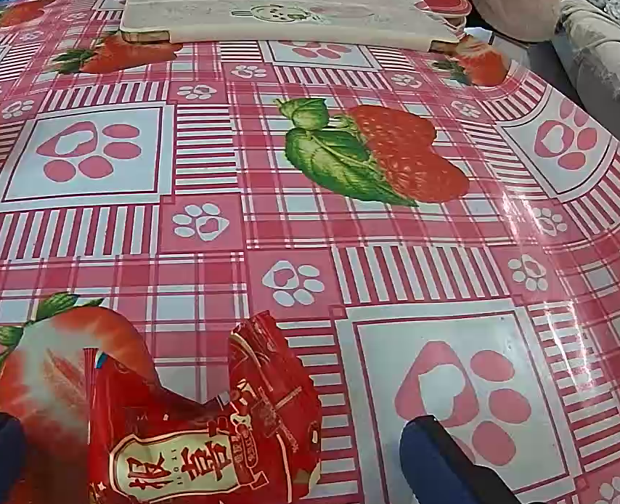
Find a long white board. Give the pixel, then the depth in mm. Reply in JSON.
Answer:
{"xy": [271, 10], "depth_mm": 287}

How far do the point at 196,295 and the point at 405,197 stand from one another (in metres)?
0.10

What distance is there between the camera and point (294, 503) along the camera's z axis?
0.10 metres

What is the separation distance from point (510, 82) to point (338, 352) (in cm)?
24.1

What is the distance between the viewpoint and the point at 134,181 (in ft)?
0.54

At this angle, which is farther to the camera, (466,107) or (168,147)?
(466,107)

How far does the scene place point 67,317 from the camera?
4.77 inches

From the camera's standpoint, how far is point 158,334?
124 millimetres

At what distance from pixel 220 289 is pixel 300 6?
25.7 cm

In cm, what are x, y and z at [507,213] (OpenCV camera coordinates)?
(9.0, -1.8, 18.9)

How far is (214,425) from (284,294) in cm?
6.1

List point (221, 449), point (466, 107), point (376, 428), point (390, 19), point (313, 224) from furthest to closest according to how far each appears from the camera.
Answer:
point (390, 19), point (466, 107), point (313, 224), point (376, 428), point (221, 449)

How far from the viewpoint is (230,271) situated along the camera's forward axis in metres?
0.14

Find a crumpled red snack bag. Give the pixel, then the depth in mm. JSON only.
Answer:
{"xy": [198, 458], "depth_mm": 80}

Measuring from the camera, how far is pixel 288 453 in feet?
0.29

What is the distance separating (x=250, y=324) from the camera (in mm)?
104

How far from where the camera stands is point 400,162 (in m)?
0.20

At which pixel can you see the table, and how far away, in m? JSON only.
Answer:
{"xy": [218, 277], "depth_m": 0.141}

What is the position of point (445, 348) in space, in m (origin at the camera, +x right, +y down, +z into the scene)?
(0.045, 0.030, 0.138)

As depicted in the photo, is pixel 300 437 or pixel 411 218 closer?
pixel 300 437
